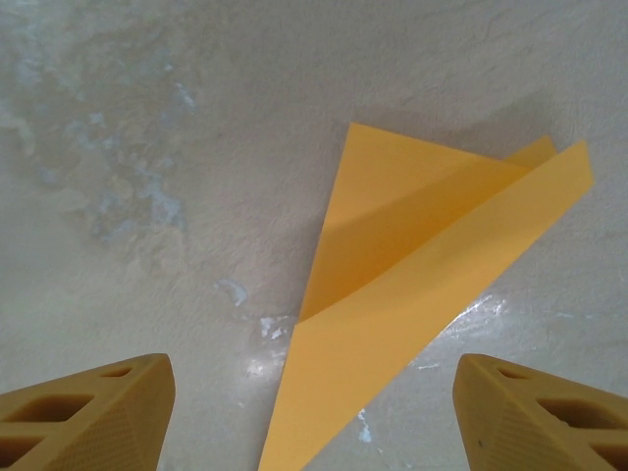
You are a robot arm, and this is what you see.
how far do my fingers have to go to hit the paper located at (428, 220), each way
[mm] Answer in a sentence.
In gripper coordinates, the offset from the fingertips to the paper located at (428, 220) is 41 mm to the right, 13 mm up and 60 mm forward.
